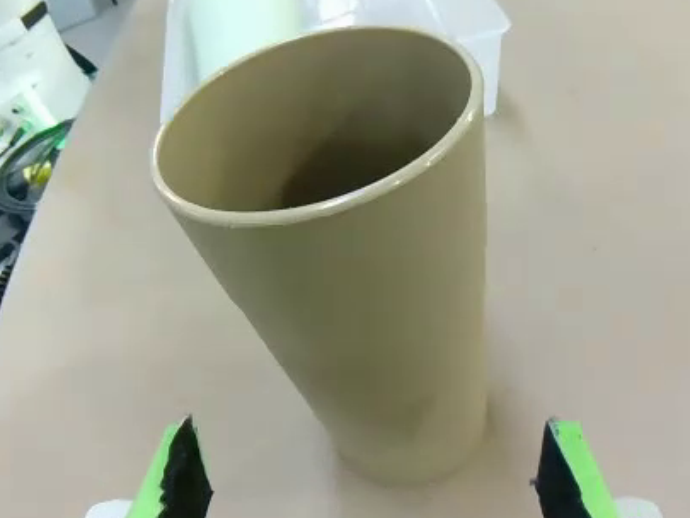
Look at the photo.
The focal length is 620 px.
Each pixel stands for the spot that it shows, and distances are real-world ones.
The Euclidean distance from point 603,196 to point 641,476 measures 162 mm.
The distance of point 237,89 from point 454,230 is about 80 mm.
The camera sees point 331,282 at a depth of 136 mm.
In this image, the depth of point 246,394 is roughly 289 mm.
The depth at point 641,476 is 214 mm.
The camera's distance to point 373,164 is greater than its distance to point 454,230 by 62 mm.
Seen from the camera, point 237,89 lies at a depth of 177 mm.
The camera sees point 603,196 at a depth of 320 mm.
